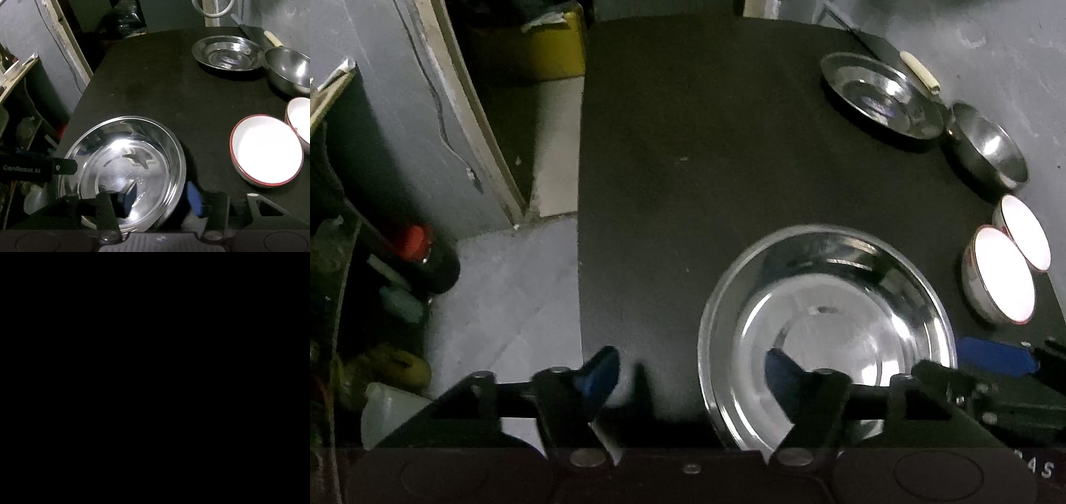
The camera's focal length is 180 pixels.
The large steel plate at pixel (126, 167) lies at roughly 20 cm from the camera.
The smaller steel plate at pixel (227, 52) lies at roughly 34 cm from the camera.
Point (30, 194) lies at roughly 81 cm from the camera.
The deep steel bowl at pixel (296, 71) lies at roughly 23 cm from the camera.
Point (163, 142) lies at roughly 19 cm from the camera.
